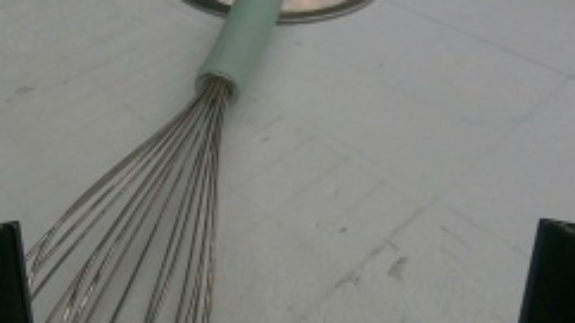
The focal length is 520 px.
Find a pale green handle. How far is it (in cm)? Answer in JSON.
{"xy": [250, 20], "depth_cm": 26.2}
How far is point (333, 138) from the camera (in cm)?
23.4
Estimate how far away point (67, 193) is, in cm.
21.5
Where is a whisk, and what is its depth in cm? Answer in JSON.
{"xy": [122, 260], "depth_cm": 19.3}
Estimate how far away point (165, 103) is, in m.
0.253
